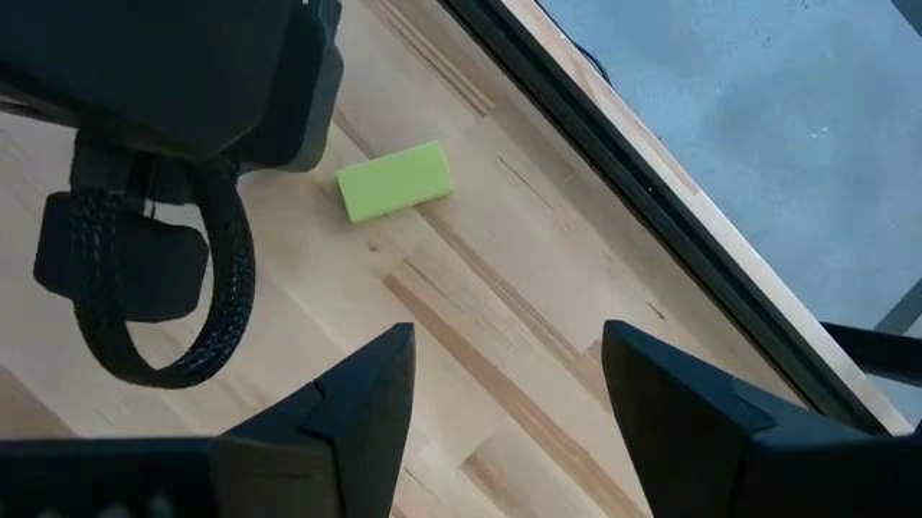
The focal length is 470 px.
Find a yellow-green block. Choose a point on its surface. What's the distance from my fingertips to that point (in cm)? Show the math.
Where the fingertips would meet: pixel (515, 340), depth ≈ 10.9 cm
Yellow-green block: pixel (385, 184), depth ≈ 26.1 cm
Forward = object depth - fingertip depth = 26.1 - 10.9 = 15.2 cm
Right of the fingertips ≈ -5.8 cm
Down from the fingertips ≈ -6.1 cm
Total distance = sqrt(forward^2 + right^2 + down^2) = sqrt(15.2^2 + (-5.8)^2 + (-6.1)^2) = 17.4 cm
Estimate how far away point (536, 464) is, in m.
0.285
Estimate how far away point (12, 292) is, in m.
0.253
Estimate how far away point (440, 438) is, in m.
0.279
